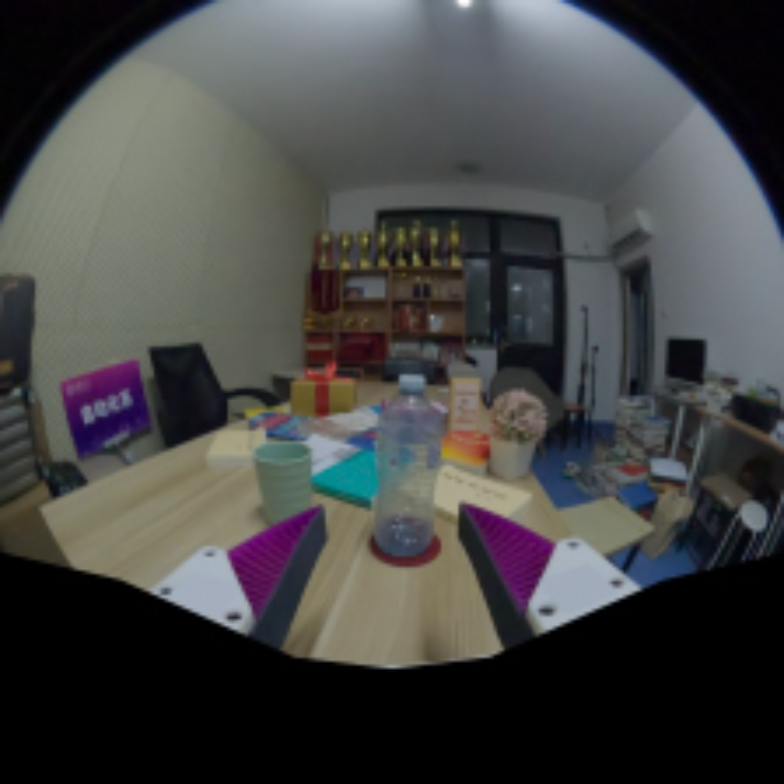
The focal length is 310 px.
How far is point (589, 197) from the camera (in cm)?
272.2
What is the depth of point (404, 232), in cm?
325.9
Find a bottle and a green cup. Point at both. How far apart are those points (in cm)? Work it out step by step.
Bottle: at (411, 432), depth ≈ 29.0 cm
Green cup: at (281, 470), depth ≈ 34.8 cm
Difference across the image ≈ 16.5 cm
Depth difference = 34.8 − 29.0 = 5.8 cm
Straight-line distance = √(difference across the image² + depth difference²) = √(16.5² + 5.8²) = 17.5 cm
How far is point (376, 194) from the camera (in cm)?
342.4
